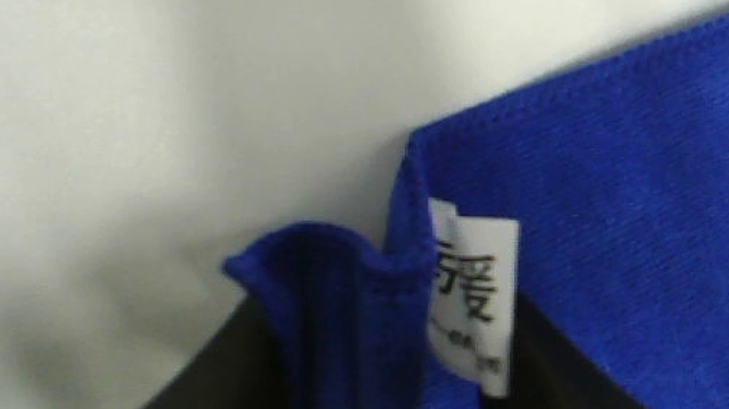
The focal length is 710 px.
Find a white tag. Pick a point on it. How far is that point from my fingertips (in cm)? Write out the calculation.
Where the fingertips would meet: pixel (378, 347), depth ≈ 12.1 cm
White tag: pixel (474, 298), depth ≈ 10.0 cm
Ahead = object depth - fingertip depth = 10.0 - 12.1 = -2.1 cm
Right of the fingertips ≈ 1.4 cm
Down from the fingertips ≈ -1.2 cm
Total distance = √(ahead² + right² + down²) = √((-2.1)² + 1.4² + (-1.2)²) = 2.8 cm
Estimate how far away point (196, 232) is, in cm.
11.4
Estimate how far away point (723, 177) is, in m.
0.128
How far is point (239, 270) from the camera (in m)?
0.111
